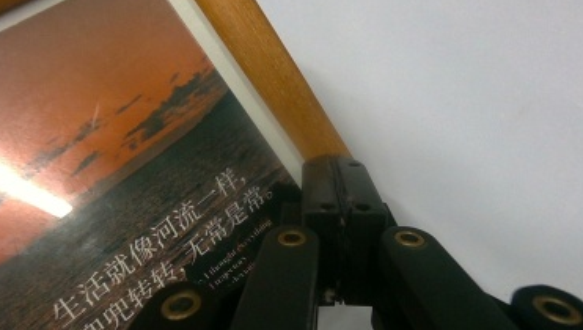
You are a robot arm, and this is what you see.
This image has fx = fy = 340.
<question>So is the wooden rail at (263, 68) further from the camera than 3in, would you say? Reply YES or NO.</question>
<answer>YES</answer>
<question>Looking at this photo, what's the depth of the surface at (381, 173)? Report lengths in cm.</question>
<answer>around 14.3cm</answer>
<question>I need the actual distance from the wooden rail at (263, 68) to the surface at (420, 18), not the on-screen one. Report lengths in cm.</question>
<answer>around 12.3cm</answer>
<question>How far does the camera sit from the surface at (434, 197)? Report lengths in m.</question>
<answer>around 0.138m</answer>
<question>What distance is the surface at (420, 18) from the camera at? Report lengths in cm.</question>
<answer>around 18.4cm</answer>
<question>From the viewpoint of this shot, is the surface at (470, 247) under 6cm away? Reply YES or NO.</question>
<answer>NO</answer>
